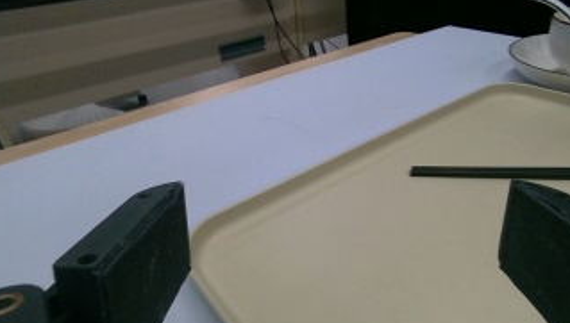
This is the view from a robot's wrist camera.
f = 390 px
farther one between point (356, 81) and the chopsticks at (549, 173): point (356, 81)
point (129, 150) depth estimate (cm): 37.5
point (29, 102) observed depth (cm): 123.7
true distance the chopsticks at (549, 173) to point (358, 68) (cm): 30.1
